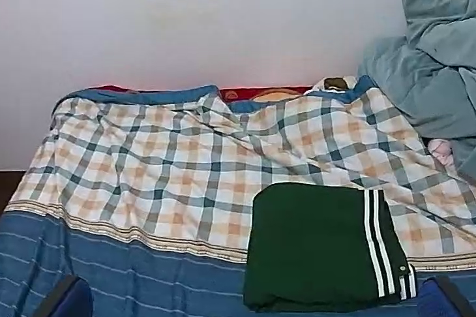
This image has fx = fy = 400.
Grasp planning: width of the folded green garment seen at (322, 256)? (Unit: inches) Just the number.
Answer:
12.5
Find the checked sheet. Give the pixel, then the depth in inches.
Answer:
(185, 167), 40.8 in
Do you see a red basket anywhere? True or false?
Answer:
false
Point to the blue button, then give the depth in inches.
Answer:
blue button not visible
